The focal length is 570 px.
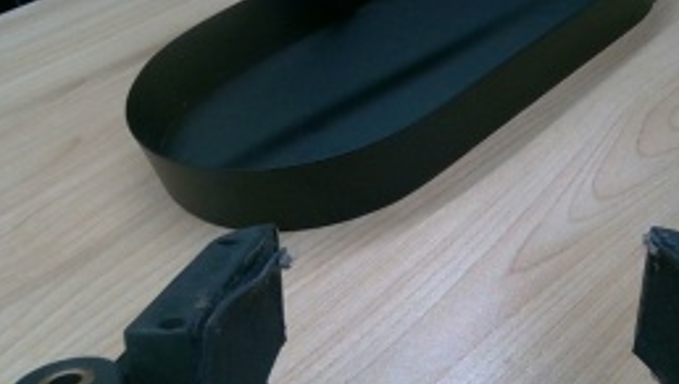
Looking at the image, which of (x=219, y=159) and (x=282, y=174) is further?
(x=219, y=159)

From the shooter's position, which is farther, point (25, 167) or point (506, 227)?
point (25, 167)

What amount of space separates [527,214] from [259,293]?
0.437 ft

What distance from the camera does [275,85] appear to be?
0.302 m

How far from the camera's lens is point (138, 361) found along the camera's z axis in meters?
0.074

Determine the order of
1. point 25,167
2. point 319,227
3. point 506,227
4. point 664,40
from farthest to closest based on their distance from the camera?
point 25,167, point 664,40, point 319,227, point 506,227

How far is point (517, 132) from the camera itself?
0.234m

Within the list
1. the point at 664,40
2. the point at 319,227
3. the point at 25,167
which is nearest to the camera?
the point at 319,227

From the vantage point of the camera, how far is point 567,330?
16.1 cm

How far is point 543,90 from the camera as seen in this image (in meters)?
0.248

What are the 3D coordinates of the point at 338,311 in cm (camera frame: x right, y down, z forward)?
(0.0, 4.0, 18.7)

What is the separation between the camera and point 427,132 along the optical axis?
8.32 inches

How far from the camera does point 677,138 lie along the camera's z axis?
0.690 feet

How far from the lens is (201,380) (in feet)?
0.242

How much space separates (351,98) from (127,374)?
0.710ft

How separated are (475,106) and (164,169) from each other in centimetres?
12.2

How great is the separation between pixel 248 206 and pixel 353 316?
0.199 feet

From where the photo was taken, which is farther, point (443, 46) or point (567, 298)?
point (443, 46)

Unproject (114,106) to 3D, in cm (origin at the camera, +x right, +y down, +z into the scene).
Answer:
(-12.0, -4.5, 32.9)

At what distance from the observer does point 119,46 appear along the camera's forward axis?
1.276 ft

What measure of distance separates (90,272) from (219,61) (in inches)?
5.23

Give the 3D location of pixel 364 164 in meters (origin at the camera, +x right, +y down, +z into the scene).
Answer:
(0.010, -0.010, 0.205)
